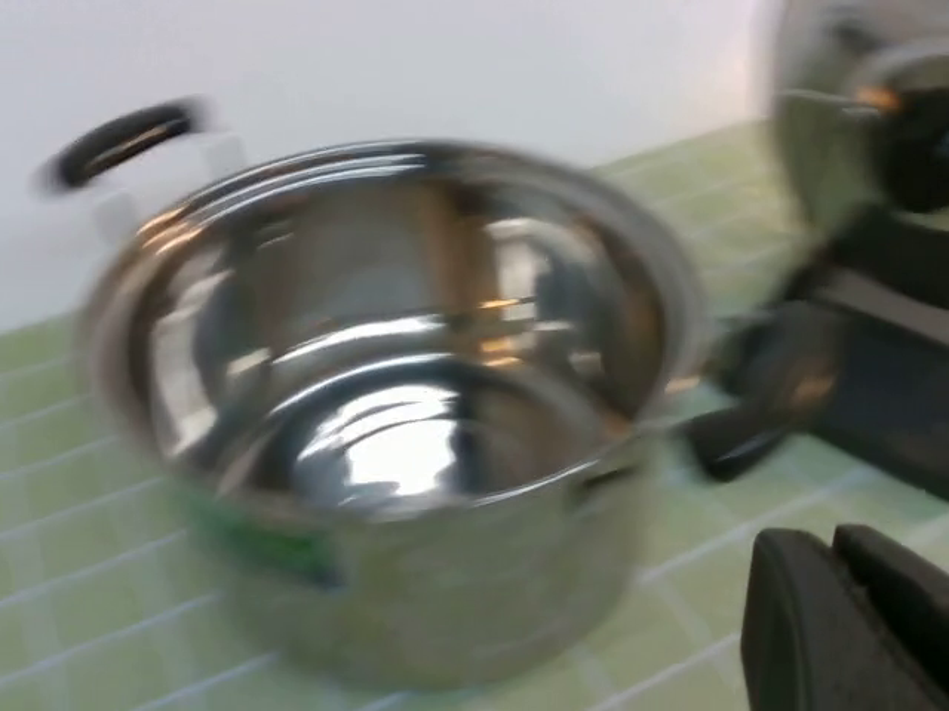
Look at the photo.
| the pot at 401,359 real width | 23 centimeters |
